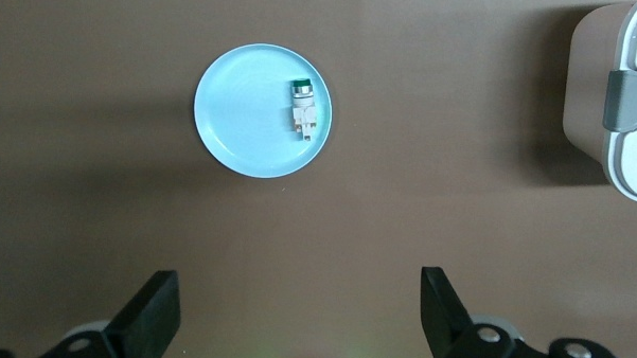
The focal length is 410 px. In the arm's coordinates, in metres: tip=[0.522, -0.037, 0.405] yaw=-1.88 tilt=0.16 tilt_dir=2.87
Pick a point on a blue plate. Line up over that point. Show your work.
Blue plate: at (243, 97)
Going straight down, the gripper lands at: (318, 94)
Offset right in the picture ≈ -0.104 m
Offset up in the picture ≈ -0.004 m
Picture right, in the arm's axes = (cos(yaw), sin(yaw)) = (cos(-1.88), sin(-1.88)) = (-0.304, -0.953)
Picture up, in the arm's axes = (-sin(yaw), cos(yaw)) = (0.953, -0.304)
Move = offset right × picture right + offset up × picture up = -0.104 × (-0.304, -0.953) + (-0.004) × (0.953, -0.304) = (0.028, 0.100) m
New position = tip + move = (0.522, -0.037) + (0.028, 0.100) = (0.550, 0.063) m
Distance to move = √(0.028² + 0.100²) = 0.104 m
Already lined up (within 0.02 m)? 0.104 ≥ 0.02, so no
